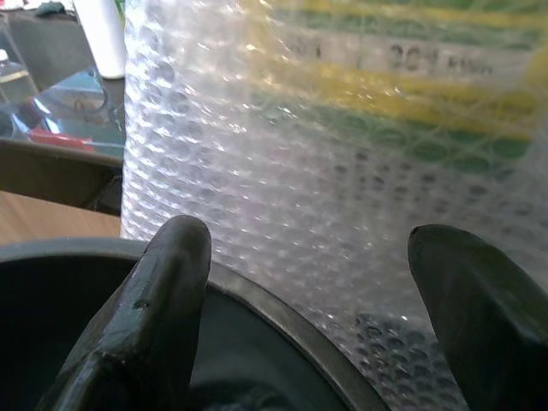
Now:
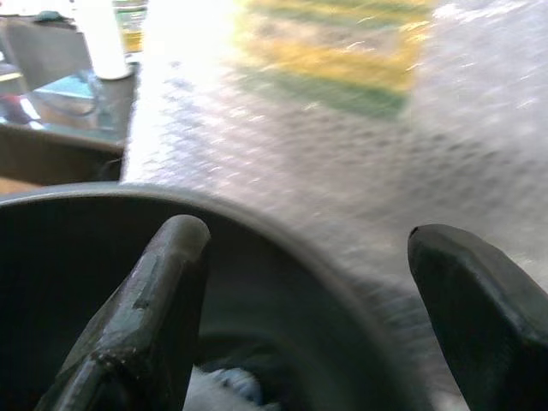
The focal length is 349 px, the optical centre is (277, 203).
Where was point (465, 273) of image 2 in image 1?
on the gripper
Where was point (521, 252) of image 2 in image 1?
out of view
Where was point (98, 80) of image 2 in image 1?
[102, 79]
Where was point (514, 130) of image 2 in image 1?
out of view
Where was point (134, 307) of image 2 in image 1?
on the gripper
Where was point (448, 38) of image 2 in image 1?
out of view
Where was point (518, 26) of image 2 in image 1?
out of view
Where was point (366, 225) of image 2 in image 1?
hidden
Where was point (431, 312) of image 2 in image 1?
on the gripper
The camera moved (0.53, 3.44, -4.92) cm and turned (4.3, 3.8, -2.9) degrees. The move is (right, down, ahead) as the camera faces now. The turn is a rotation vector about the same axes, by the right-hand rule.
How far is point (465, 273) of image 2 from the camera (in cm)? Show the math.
Match in image 1: it moves with the camera, so can't triangulate
Estimated depth ≈ 7.3 cm
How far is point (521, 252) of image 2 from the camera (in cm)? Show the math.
Match in image 1: out of view, so can't triangulate
Estimated depth ≈ 15.3 cm
